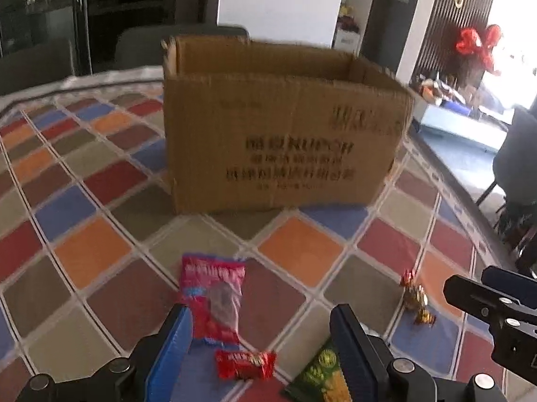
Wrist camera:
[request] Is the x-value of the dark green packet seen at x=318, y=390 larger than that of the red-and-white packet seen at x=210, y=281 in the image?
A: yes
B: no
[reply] A
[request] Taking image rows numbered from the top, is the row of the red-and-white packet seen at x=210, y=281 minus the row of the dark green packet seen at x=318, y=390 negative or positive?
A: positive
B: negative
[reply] B
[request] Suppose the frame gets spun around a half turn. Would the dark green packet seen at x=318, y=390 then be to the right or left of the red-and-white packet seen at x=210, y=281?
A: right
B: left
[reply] B
